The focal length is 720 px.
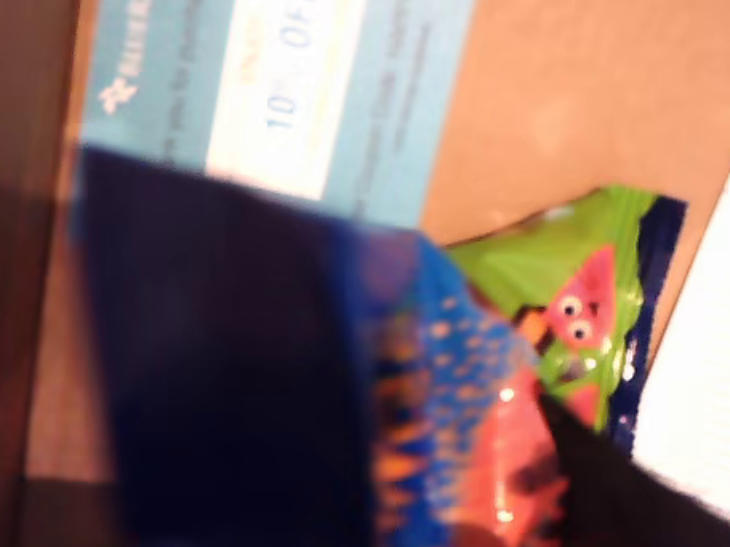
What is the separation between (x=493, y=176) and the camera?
0.447 feet

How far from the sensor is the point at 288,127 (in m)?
0.132

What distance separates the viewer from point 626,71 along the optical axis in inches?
5.22

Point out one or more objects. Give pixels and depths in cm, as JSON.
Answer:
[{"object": "blue leaflet", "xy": [293, 27], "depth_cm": 12.8}]

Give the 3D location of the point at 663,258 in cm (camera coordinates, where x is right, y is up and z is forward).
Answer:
(5.9, 0.3, 14.0)

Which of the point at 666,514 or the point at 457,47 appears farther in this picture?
the point at 457,47

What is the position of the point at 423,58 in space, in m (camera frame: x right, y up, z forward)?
(0.011, 0.039, 0.130)

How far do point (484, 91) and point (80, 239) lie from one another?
79mm

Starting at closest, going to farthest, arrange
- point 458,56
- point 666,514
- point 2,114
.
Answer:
1. point 666,514
2. point 2,114
3. point 458,56

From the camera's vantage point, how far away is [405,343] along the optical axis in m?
0.095

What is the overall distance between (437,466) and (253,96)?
0.074m

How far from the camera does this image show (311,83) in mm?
130

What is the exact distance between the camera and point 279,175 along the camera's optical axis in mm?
134

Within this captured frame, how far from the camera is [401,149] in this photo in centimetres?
13.4

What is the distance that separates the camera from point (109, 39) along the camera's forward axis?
4.97 inches

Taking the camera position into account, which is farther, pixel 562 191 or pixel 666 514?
pixel 562 191

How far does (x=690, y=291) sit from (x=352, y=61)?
81 millimetres

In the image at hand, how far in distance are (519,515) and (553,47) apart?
84 millimetres
